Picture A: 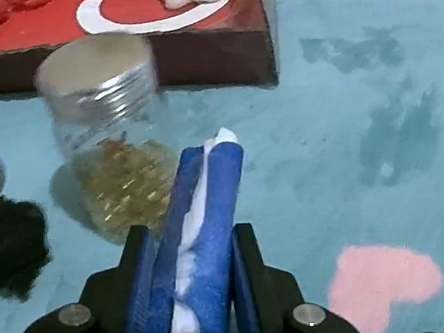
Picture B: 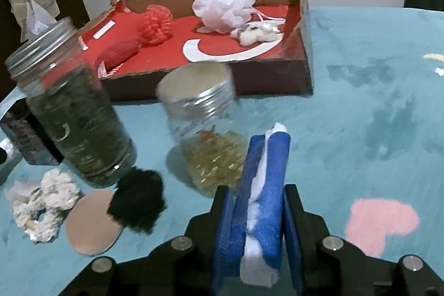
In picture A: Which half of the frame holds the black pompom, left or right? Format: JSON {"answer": "left"}
